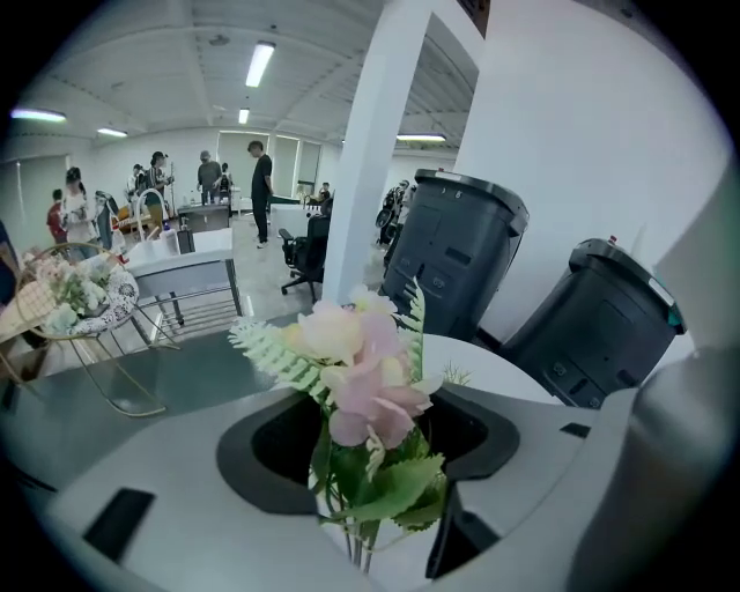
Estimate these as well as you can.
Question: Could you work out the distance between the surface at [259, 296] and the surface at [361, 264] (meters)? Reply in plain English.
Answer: Measured point to point, the surface at [259, 296] and the surface at [361, 264] are 1.22 meters apart.

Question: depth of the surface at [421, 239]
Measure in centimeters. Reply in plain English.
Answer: The surface at [421, 239] sits 85 centimeters from the camera.

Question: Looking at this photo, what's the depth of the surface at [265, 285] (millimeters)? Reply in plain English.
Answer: From where the picture was taken, the surface at [265, 285] is about 1886 millimeters away.

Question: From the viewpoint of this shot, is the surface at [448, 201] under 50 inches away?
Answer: yes

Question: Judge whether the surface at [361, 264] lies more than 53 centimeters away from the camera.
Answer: yes

